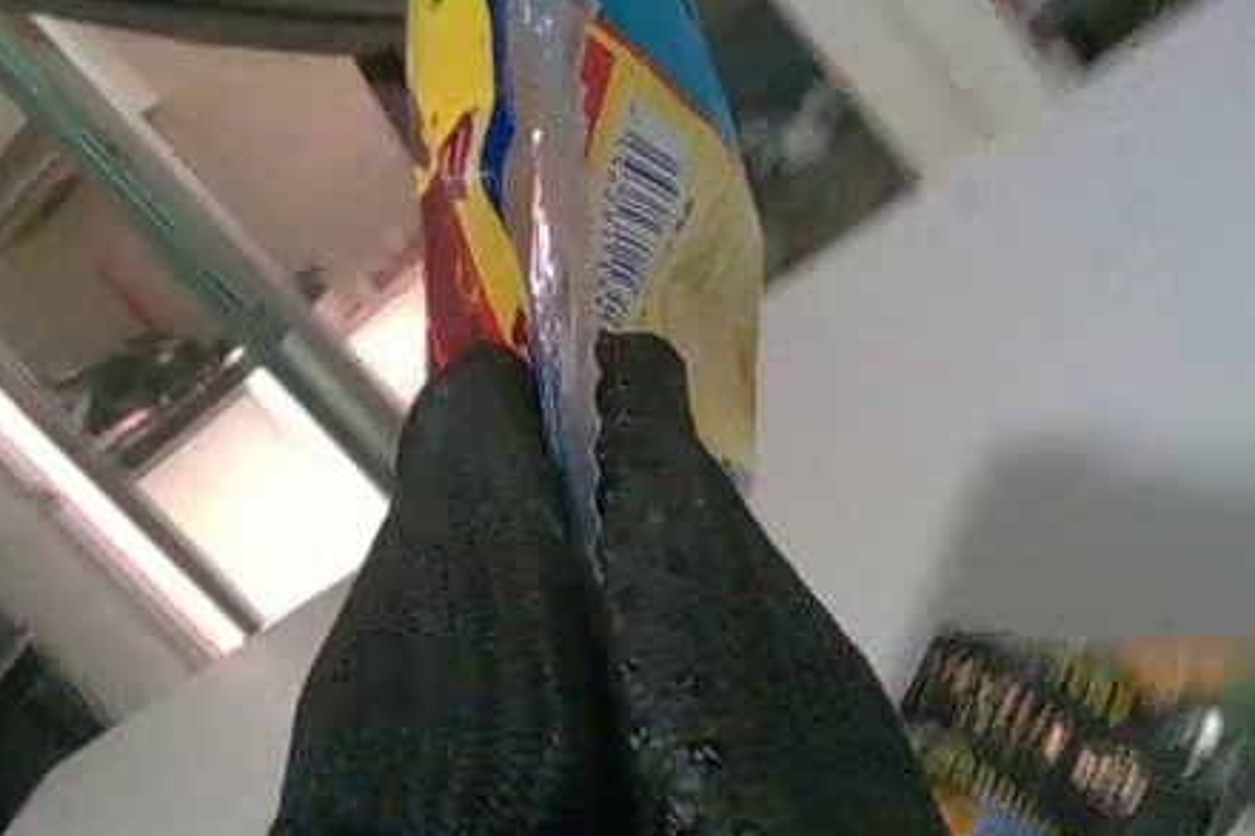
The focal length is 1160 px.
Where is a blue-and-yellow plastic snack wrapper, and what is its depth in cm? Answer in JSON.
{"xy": [557, 223], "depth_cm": 9.4}
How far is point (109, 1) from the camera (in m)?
1.208
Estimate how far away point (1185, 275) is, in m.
0.301
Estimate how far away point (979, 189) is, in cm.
43.6
